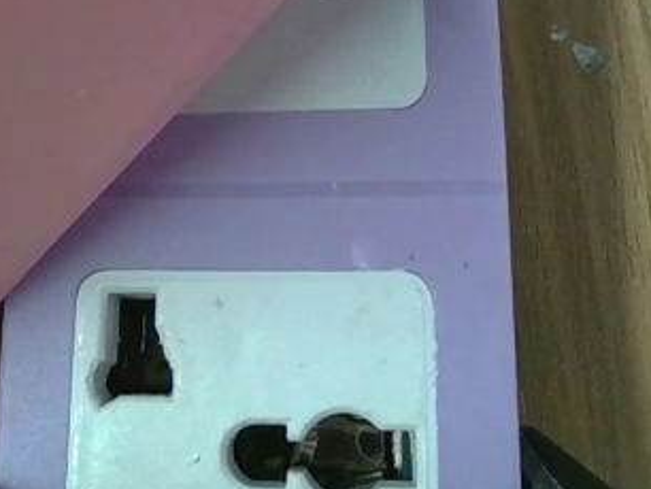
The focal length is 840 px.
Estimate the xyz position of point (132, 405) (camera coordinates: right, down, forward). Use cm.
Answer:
(-1.8, 1.5, 7.8)

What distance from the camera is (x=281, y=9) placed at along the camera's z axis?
8.4 cm

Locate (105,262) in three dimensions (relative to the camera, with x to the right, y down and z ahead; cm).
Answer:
(-2.2, 0.2, 8.0)

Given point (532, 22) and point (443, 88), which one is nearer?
point (443, 88)

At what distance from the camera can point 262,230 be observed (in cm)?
8.0

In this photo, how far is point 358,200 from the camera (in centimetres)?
8.1

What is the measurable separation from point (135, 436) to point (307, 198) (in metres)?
0.028

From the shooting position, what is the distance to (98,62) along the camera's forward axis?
0.062 metres

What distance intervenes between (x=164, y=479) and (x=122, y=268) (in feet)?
0.066

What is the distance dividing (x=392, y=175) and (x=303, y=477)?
2.9 centimetres

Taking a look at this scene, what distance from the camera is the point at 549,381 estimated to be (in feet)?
0.391

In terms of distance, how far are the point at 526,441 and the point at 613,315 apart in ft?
0.123

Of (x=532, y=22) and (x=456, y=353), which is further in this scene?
(x=532, y=22)

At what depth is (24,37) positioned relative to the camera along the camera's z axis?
0.056 m

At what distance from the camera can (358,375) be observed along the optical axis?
0.257 feet

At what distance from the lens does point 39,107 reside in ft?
0.203

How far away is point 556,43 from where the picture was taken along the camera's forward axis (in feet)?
0.431

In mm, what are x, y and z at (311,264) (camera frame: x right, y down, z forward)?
(-1, 2, 80)

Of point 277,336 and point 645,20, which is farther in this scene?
point 645,20
